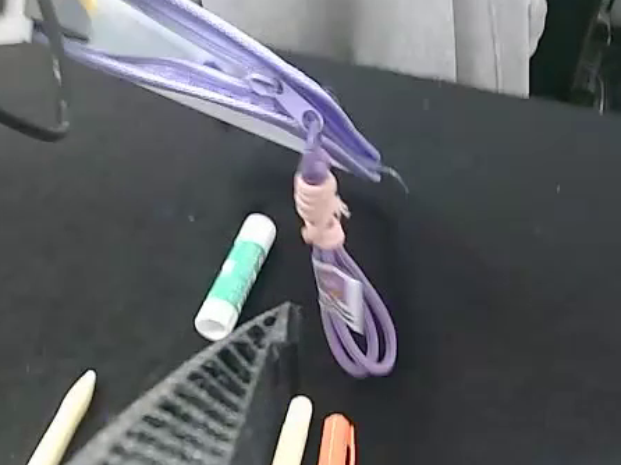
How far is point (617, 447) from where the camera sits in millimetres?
277

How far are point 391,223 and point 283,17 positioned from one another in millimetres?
313

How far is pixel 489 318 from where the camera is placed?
1.078 feet

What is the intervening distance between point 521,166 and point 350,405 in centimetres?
20.0

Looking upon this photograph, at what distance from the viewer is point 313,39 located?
61.5 centimetres

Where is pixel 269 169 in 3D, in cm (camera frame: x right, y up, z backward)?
(-2.7, 4.3, -42.4)

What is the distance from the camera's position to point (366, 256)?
365mm

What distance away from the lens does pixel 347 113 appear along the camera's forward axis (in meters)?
0.458

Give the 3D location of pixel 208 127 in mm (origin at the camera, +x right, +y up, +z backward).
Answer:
(-74, 76, -459)

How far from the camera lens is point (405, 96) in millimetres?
465

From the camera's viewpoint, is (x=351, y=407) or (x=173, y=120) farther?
(x=173, y=120)

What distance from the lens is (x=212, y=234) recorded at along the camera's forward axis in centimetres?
38.8

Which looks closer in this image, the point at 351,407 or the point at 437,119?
the point at 351,407

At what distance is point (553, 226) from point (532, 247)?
0.87 inches

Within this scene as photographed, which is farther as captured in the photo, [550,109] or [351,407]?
[550,109]

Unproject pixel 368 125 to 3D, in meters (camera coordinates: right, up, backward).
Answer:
(0.041, 0.076, -0.446)

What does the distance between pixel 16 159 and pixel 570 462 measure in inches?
15.47

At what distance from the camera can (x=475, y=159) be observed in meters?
0.413

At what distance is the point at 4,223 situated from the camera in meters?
0.407

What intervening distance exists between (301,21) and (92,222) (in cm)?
30.9

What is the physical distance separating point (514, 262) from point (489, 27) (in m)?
0.284
